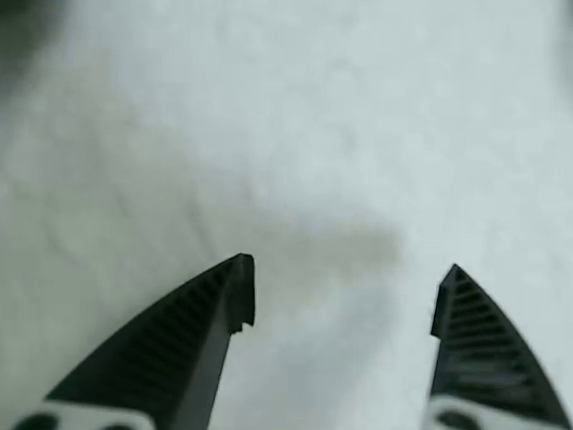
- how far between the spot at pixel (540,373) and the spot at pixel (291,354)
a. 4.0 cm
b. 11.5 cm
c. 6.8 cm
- c
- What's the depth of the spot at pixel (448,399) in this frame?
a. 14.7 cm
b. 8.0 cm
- b
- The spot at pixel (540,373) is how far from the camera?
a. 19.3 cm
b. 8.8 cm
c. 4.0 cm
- b
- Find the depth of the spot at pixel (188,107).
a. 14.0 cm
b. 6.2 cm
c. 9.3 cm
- a
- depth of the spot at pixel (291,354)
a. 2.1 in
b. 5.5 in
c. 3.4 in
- b
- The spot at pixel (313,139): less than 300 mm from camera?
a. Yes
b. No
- a
